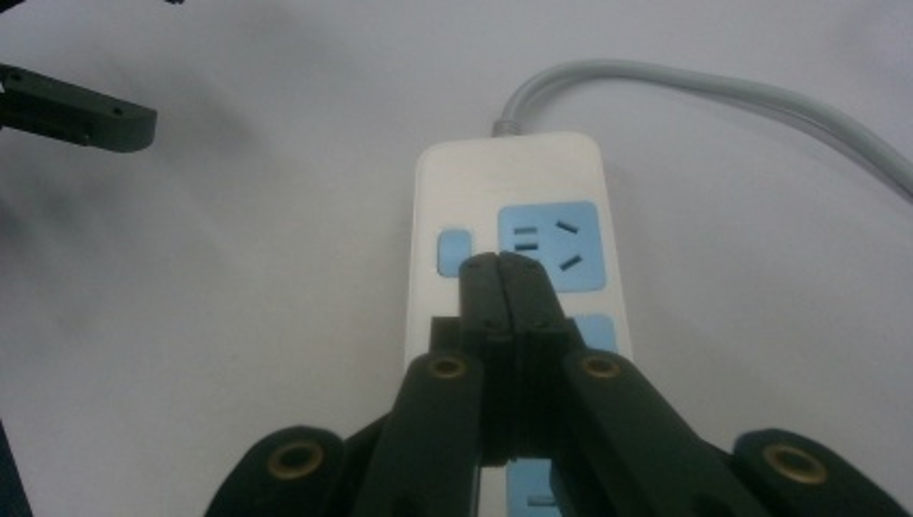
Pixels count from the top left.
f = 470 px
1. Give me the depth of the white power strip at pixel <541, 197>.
16.6 cm.
